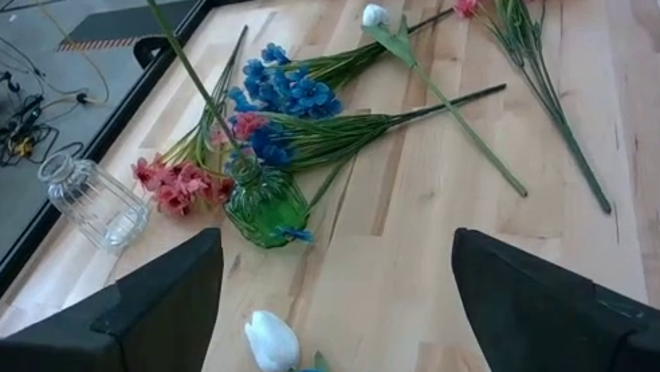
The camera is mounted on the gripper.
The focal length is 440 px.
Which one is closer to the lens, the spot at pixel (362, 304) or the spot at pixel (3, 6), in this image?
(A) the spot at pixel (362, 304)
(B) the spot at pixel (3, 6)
A
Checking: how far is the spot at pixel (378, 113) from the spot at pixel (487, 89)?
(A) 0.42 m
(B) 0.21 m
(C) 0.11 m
C
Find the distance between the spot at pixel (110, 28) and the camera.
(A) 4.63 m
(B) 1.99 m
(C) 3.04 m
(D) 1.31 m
C
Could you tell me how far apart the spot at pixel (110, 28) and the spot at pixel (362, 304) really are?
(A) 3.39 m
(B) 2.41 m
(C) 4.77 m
A
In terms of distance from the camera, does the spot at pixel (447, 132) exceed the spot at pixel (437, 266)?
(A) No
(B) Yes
B
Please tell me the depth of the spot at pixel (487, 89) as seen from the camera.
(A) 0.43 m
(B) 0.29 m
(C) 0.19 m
A
